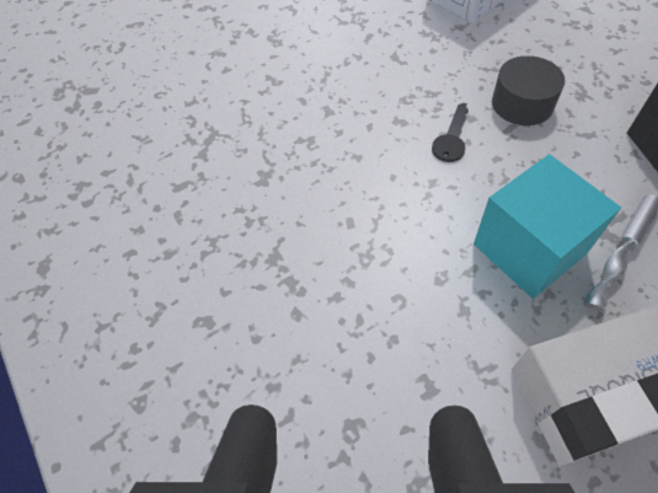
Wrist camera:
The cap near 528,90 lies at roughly 12.0 inches from the camera.
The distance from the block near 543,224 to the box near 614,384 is 3.0 inches.
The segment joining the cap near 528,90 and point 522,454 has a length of 8.5 inches.
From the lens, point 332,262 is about 11.0 inches away.
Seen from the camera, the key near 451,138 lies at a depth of 12.4 inches.
